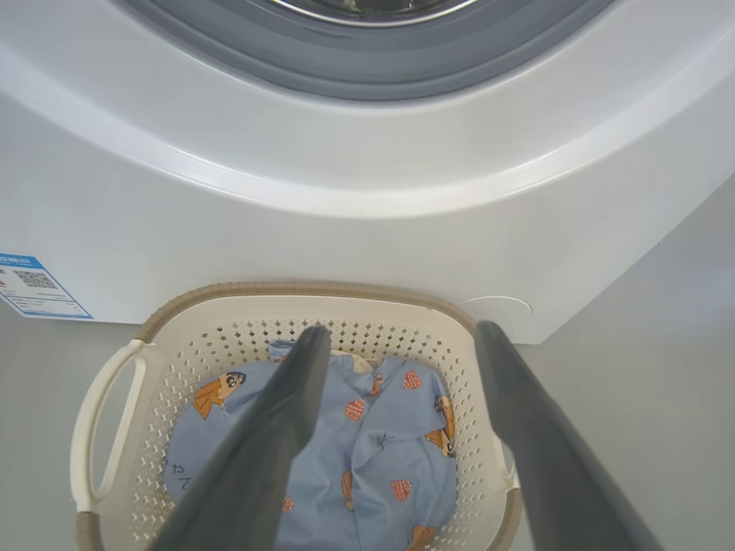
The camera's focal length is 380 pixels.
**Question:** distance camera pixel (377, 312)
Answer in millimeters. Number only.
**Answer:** 356

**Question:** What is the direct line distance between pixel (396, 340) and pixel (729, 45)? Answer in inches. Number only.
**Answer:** 12.8

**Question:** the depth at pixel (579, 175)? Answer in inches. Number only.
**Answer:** 9.3

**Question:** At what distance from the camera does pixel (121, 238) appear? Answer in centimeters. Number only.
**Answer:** 29.2

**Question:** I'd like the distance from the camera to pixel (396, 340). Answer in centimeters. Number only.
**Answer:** 38.1

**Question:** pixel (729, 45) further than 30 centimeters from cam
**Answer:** no

